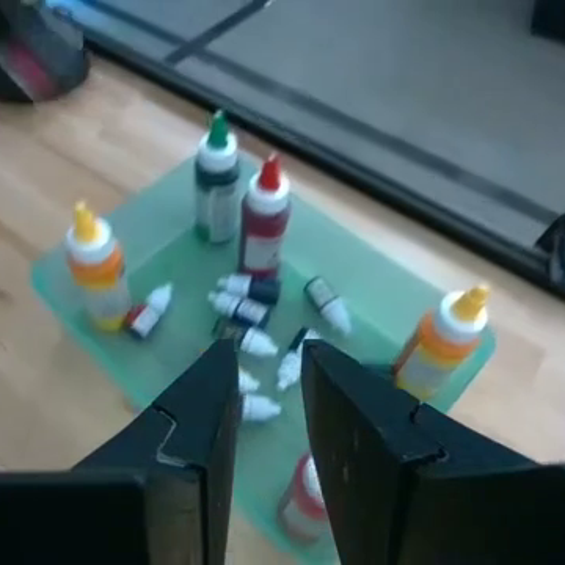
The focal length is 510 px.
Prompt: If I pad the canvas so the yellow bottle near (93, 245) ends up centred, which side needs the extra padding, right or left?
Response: Left.

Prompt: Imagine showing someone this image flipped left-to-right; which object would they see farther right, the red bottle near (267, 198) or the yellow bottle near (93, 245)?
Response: The yellow bottle.

